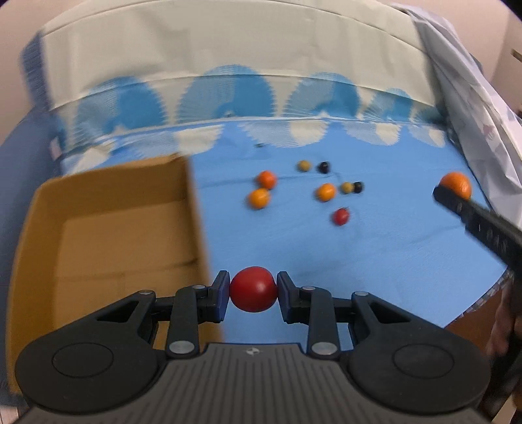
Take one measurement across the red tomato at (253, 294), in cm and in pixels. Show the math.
Physical size ≈ 2.7 cm
Opposite edges: (253, 266), (253, 312)
Size in the image = 312 - 266 = 46 px
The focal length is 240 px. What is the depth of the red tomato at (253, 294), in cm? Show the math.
Depth = focal length × physical size / size in the image = 240 × 2.7 / 46 = 14.1 cm
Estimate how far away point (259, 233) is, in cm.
43.4
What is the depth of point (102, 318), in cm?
6.9
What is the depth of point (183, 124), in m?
0.594
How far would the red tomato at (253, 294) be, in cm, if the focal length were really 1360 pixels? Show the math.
Depth = focal length × physical size / size in the image = 1360 × 2.7 / 46 = 79.8 cm
